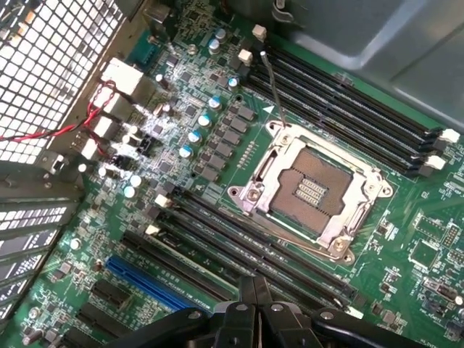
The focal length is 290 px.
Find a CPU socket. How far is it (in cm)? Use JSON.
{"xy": [308, 185], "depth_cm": 20.7}
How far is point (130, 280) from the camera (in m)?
0.20
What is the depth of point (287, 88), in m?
0.21
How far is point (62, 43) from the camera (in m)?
0.15
